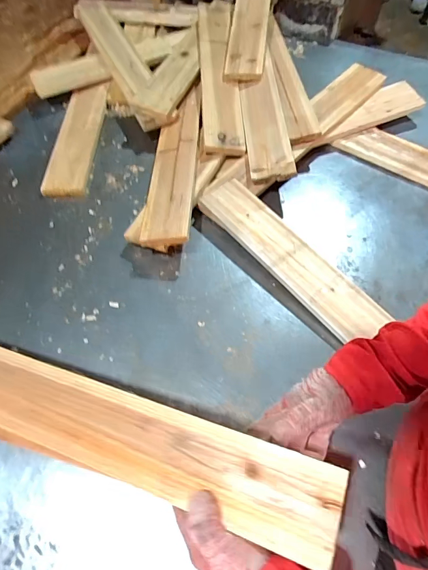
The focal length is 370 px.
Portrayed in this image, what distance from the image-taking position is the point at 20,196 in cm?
68.9

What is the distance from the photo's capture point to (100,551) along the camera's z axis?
0.433 meters

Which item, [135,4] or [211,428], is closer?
[211,428]

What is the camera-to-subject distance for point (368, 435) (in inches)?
19.12

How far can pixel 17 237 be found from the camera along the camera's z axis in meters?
0.639

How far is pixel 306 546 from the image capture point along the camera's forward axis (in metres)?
0.300

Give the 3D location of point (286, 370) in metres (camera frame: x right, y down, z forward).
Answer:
(0.104, 0.124, 0.528)

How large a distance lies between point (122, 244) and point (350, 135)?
504 mm

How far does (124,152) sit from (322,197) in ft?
1.357

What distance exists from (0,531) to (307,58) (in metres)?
1.089

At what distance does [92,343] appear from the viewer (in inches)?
21.76

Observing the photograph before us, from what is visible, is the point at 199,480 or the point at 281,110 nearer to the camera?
the point at 199,480

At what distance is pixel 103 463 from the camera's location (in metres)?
0.370

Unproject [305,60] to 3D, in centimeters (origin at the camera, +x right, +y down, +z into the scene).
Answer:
(22.4, -55.3, 89.8)

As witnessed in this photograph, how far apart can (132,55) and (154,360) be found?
711 mm

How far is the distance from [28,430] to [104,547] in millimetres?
173

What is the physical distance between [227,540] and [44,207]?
617mm

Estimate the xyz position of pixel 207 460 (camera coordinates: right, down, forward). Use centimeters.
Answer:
(-0.6, 16.5, 34.2)

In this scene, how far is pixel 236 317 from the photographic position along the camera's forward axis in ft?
1.877

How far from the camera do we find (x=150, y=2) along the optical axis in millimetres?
979

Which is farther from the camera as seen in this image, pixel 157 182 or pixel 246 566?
pixel 157 182

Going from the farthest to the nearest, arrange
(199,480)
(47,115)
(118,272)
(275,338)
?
1. (47,115)
2. (118,272)
3. (275,338)
4. (199,480)

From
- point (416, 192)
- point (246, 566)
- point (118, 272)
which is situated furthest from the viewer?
point (416, 192)
